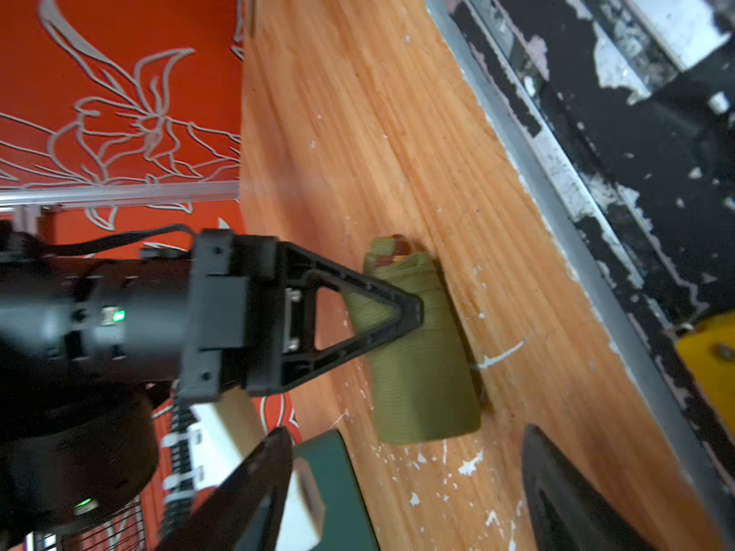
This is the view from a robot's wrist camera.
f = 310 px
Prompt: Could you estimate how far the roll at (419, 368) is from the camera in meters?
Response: 0.161 meters

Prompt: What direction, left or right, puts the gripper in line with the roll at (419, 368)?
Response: Right

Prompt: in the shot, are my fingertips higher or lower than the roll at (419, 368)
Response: Lower

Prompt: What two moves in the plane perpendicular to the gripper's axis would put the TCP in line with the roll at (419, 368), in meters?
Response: Right: 0.011 meters and down: 0.029 meters

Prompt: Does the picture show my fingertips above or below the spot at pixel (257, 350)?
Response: Below

